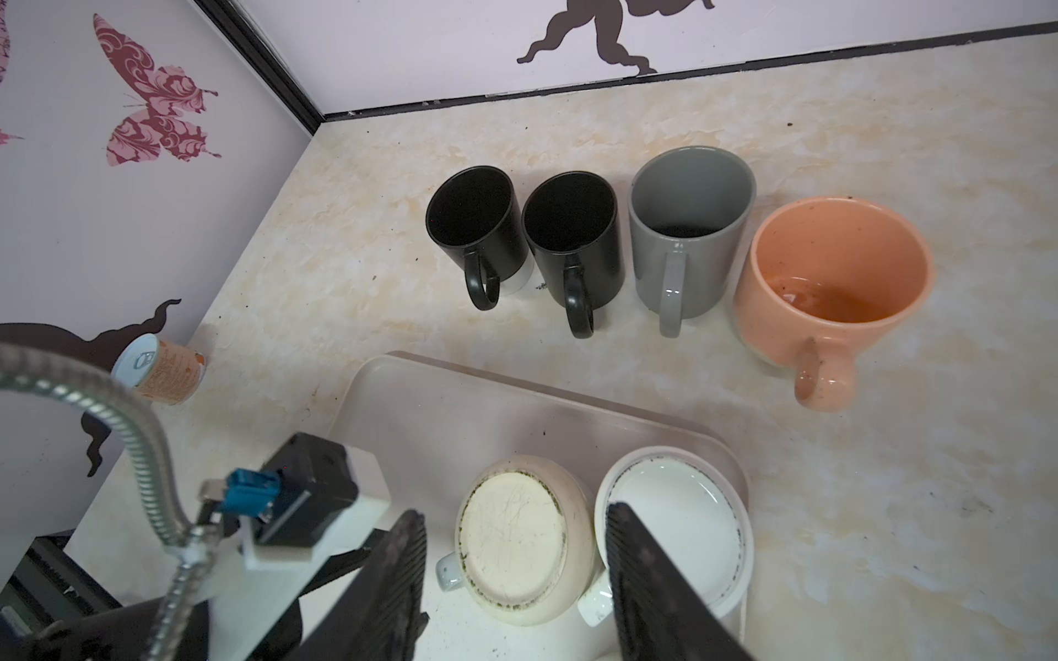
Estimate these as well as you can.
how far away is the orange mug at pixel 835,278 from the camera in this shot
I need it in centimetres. 28.4 centimetres.
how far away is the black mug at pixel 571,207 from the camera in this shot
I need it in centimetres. 34.3 centimetres.
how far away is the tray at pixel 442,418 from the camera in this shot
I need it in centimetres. 36.6 centimetres.
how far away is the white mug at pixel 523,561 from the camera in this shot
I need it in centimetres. 20.8 centimetres.
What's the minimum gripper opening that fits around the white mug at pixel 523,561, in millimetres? 87 millimetres.
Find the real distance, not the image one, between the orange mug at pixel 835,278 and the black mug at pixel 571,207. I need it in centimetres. 21.4 centimetres.
